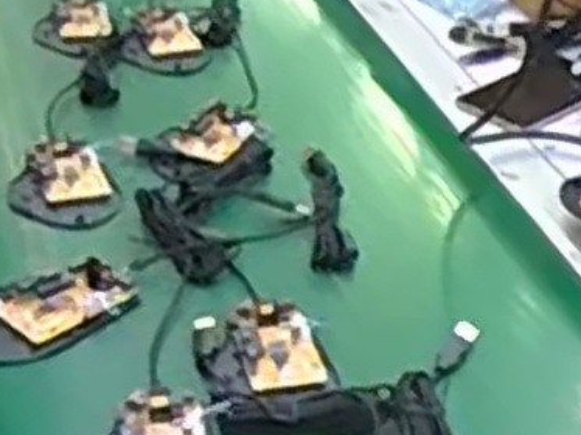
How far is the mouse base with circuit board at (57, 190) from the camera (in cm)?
89.7
